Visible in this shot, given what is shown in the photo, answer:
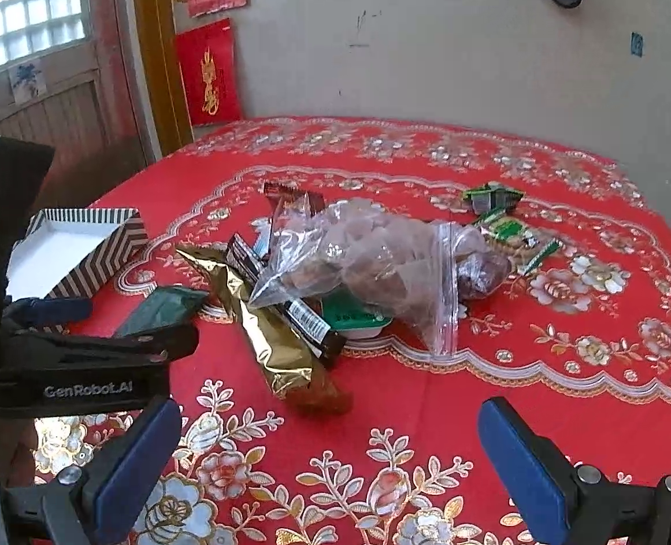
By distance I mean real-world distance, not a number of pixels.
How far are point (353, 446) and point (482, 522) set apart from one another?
77 mm

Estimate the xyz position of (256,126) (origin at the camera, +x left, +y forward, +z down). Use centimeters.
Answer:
(16.0, 67.5, -30.0)

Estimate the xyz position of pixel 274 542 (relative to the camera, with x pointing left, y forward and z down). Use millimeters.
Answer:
(27, 125, 121)

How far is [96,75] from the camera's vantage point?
1.818ft

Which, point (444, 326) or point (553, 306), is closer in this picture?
point (444, 326)

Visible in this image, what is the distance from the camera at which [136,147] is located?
728mm

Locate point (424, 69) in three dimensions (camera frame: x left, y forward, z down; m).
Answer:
(-0.172, 0.594, -0.394)

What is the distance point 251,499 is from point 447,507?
94 millimetres

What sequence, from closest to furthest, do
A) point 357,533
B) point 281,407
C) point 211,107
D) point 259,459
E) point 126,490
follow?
point 126,490 → point 357,533 → point 259,459 → point 281,407 → point 211,107

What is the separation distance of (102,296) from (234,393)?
17.7cm

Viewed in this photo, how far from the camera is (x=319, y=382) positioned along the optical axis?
167 millimetres

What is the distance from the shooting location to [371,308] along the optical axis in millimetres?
209

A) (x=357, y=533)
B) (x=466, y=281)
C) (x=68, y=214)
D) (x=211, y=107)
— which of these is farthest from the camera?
(x=211, y=107)

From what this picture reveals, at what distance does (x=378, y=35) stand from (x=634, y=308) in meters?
0.628

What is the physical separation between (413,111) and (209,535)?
2.368 ft

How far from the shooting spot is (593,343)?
0.203 metres

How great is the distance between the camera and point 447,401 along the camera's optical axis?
0.600ft

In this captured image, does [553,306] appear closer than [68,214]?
Yes

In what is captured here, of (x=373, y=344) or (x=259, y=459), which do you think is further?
(x=373, y=344)

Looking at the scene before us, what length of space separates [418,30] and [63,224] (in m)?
0.671

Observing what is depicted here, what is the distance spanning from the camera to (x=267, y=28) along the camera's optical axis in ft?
2.045

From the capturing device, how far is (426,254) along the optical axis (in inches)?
8.65

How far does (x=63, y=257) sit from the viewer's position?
32.5 centimetres
